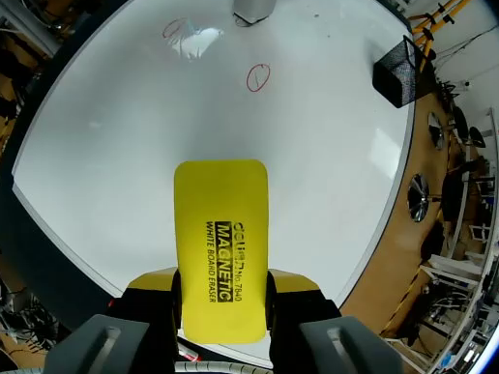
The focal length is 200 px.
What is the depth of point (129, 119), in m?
0.233
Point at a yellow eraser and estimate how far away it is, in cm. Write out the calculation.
Position in the image: (220, 195)
Endpoints: (177, 251), (267, 251)
Span in pixels = 267 - 177 = 90 px
Physical span ~ 4.3 cm
Depth = focal length * physical span / span in pixels = 200 * 4.3 / 90 = 9.6 cm
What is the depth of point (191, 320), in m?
0.087
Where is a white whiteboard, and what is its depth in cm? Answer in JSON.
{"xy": [170, 86], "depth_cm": 23.7}
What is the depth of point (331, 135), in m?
0.238
